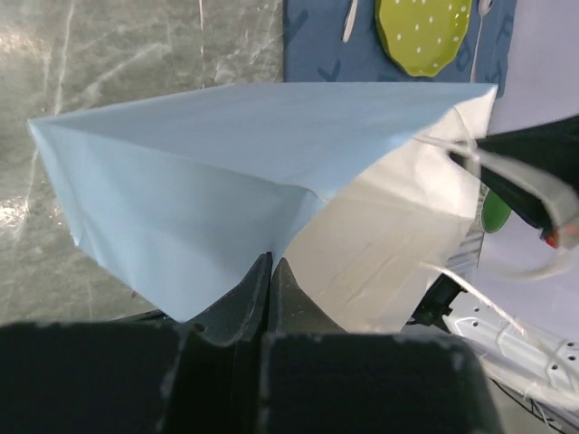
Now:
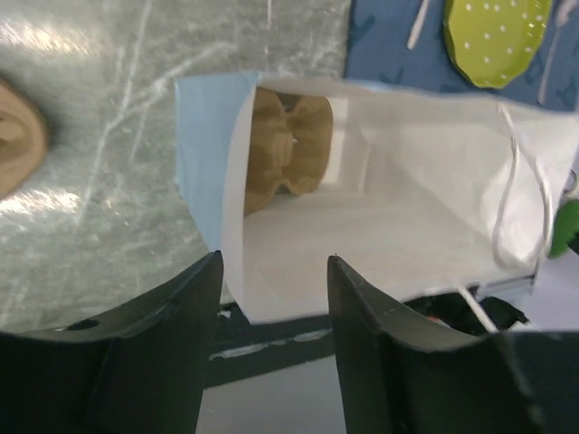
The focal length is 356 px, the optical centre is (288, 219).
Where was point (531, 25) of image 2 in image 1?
[457, 16]
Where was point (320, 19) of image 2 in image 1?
[254, 16]
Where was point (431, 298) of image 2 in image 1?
hidden
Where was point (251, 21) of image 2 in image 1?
[184, 20]
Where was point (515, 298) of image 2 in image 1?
[465, 271]
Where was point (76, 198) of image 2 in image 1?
[12, 211]
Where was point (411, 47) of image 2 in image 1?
[345, 40]
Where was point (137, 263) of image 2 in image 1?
[87, 272]
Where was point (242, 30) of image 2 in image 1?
[175, 30]
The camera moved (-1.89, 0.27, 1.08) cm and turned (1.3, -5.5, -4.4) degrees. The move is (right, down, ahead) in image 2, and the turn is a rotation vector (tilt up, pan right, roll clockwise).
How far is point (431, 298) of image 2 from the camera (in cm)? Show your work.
Same point in image 1: hidden, so can't triangulate
Estimated depth ≈ 62.2 cm
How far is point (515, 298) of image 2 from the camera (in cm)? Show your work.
Same point in image 1: (465, 271)
Lens distortion: small
Corrected for the turn = (465, 271) rotated by (-1.3, 5.5, 4.4) degrees = (506, 298)
Disparity in x = 506 - 515 = -9 px, too small to triangulate
Estimated depth ≈ 76.9 cm
